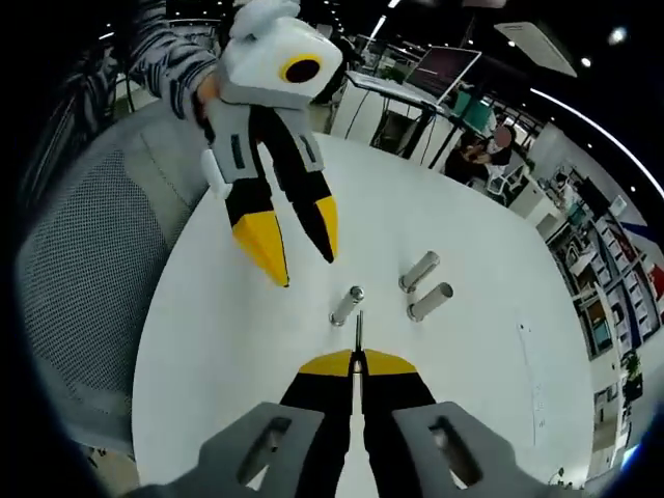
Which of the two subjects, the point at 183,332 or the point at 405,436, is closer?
the point at 405,436

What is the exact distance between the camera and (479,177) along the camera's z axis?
1.957 m

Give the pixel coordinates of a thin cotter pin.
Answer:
(359, 334)

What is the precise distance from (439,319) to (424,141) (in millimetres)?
2065

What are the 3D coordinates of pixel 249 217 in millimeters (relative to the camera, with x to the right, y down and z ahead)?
(-53, -20, 113)

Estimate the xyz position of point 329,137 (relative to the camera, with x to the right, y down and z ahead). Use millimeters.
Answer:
(-40, -292, 498)

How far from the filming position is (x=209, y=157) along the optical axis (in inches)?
3.99

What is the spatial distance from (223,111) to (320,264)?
19.6 cm

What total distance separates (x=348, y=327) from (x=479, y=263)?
12.27 inches

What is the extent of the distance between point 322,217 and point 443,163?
7.564 feet

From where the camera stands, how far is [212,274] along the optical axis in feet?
0.681

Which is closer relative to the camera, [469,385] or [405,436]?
[405,436]

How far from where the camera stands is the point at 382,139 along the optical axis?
2.204m

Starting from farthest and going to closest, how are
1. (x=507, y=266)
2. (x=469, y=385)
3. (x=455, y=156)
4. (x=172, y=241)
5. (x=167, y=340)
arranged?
(x=455, y=156), (x=507, y=266), (x=172, y=241), (x=469, y=385), (x=167, y=340)

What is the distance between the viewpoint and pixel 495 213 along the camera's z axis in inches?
23.07

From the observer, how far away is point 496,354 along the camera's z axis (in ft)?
0.841

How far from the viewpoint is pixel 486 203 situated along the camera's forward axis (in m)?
0.600

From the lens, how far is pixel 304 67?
97 mm

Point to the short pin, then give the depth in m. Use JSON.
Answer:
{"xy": [348, 305], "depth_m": 0.188}
